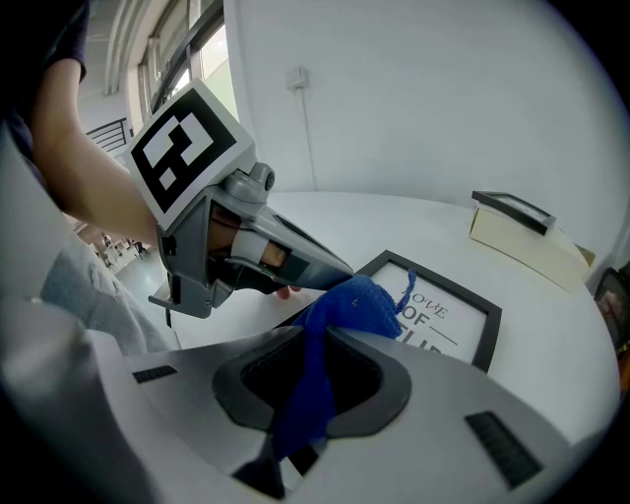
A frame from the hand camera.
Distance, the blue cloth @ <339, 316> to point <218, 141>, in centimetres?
They're about 13.8 centimetres apart.

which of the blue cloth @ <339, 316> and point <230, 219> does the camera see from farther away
The blue cloth @ <339, 316> is deeper.

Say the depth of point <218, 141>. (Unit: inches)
I'd estimate 2.2 inches.

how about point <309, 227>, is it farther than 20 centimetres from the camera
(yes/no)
Yes

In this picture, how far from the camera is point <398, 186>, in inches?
I'd estimate 19.4 inches.

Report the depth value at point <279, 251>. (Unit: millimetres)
Approximately 98 millimetres.

